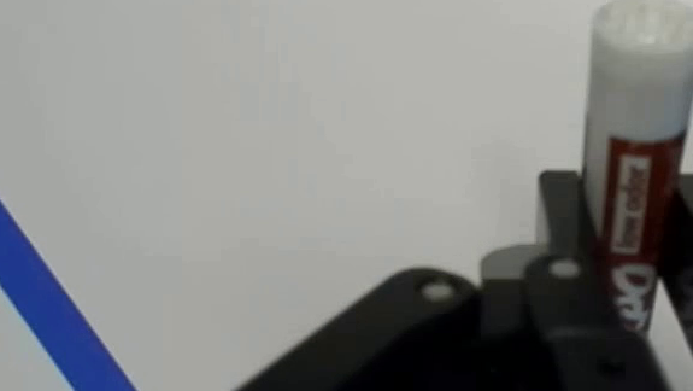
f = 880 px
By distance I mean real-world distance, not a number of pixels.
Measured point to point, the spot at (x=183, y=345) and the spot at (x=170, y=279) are 3 cm apart.
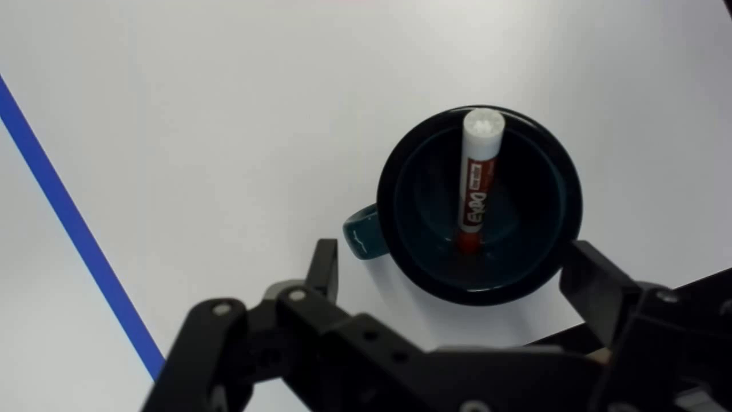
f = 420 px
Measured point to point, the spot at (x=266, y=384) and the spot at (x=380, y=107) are 24 cm apart.
